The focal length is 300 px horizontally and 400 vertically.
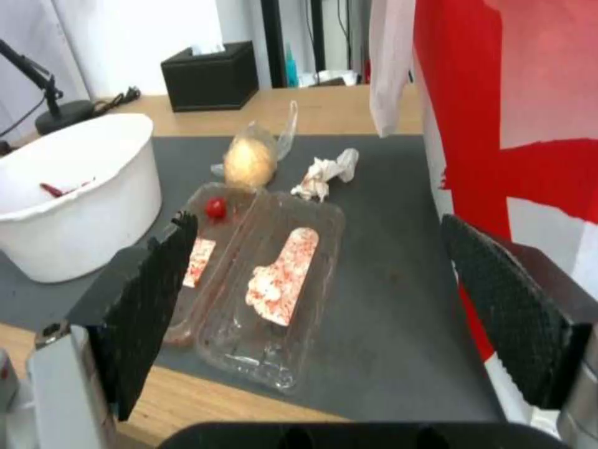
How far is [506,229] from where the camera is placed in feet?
0.598

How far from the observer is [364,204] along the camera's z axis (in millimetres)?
420

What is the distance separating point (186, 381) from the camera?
0.283 m

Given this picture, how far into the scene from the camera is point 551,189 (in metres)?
0.155

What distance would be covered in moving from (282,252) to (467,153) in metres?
0.213

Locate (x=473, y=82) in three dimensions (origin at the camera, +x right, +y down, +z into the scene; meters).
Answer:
(0.104, -0.062, 0.182)

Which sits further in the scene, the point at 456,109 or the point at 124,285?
the point at 456,109

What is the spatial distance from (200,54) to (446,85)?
701 millimetres

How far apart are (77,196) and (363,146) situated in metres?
0.415

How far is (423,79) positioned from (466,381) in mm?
186

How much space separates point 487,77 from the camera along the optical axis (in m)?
0.173

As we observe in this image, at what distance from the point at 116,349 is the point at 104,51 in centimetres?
111.5

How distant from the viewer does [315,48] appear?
141.0cm

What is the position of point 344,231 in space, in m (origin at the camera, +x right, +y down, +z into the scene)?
(0.056, 0.010, 0.387)

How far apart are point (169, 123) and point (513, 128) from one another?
747mm

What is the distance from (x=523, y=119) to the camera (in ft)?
0.527

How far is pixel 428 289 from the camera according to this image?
31.3cm

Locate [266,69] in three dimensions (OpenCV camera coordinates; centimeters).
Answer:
(-11.0, -36.2, 96.9)

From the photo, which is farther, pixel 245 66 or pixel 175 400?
pixel 245 66

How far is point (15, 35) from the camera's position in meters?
0.939

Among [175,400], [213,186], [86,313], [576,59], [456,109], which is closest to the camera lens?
[86,313]

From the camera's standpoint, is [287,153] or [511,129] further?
[287,153]

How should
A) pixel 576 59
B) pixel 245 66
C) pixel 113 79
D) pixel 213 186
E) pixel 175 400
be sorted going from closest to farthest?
pixel 576 59 → pixel 175 400 → pixel 213 186 → pixel 245 66 → pixel 113 79
